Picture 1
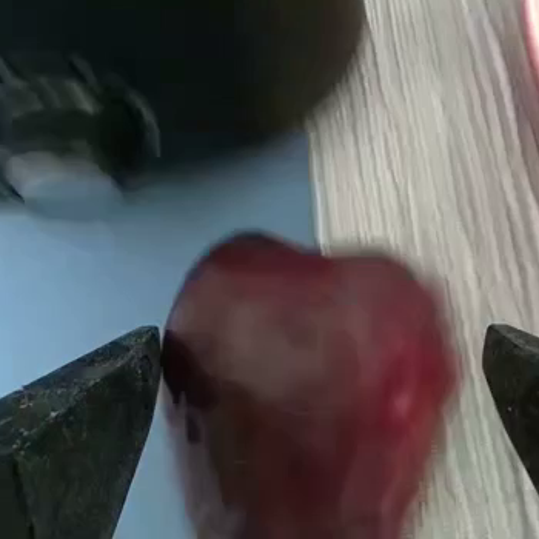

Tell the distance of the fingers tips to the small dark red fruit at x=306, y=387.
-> 1.9 centimeters
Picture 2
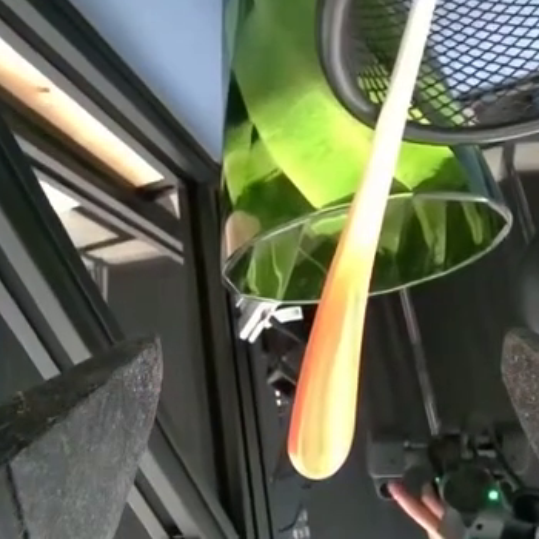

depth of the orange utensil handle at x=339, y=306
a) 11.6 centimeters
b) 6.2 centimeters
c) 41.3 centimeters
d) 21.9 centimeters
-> a) 11.6 centimeters
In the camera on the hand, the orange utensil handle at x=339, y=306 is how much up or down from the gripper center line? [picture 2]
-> 0.7 centimeters up
